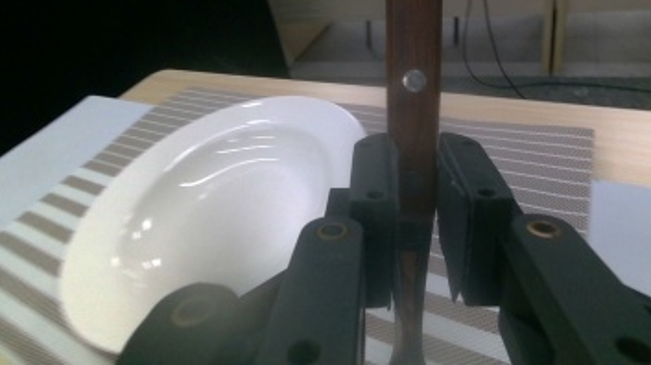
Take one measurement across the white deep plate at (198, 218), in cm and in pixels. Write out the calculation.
True size ≈ 20.6 cm
Edge pixels: (62, 285), (364, 134)
Size in the image = √((364 − 62)² + (285 − 134)²) = 338 px
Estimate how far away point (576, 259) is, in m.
0.061
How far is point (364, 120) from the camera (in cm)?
35.8
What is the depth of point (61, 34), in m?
0.754
